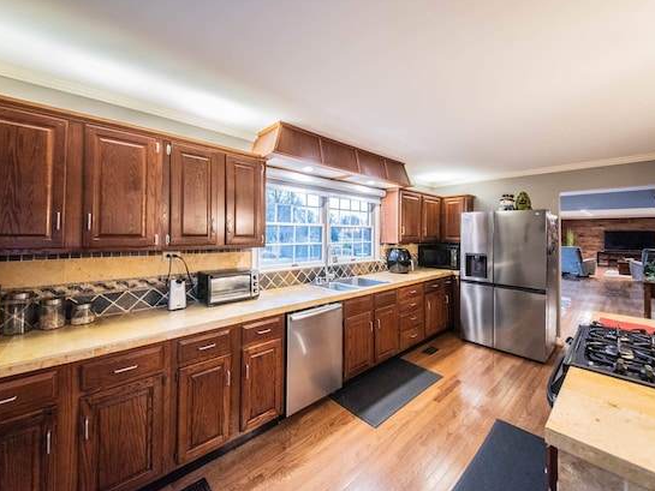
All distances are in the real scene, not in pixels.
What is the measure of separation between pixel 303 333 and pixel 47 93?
7.76 feet

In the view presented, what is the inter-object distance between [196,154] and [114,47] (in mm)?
692

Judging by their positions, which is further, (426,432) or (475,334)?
(475,334)

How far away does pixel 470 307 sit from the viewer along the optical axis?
377cm

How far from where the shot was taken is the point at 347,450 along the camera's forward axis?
1857 millimetres

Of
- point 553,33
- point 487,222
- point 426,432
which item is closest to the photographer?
point 553,33

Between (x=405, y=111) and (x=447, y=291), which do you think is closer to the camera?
(x=405, y=111)

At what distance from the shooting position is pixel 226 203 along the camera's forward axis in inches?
85.2

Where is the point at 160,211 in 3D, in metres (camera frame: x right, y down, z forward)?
(-1.14, -0.23, 1.83)

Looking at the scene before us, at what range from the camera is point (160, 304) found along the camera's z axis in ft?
6.71

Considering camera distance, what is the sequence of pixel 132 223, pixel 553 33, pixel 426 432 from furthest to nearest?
pixel 426 432
pixel 132 223
pixel 553 33

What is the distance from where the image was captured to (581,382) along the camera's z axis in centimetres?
107

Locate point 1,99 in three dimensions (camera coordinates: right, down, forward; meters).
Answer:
(-1.66, -0.74, 1.35)

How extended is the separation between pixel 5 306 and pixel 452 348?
412cm

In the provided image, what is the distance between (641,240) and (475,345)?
36.1ft

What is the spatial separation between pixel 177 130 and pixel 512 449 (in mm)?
3455

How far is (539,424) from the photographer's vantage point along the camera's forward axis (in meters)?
2.17

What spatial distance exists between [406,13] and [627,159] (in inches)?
151

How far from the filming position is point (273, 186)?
278cm

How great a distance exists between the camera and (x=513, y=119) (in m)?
2.38

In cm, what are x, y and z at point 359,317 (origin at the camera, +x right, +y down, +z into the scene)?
(31, 72, 270)

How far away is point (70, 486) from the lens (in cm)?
125
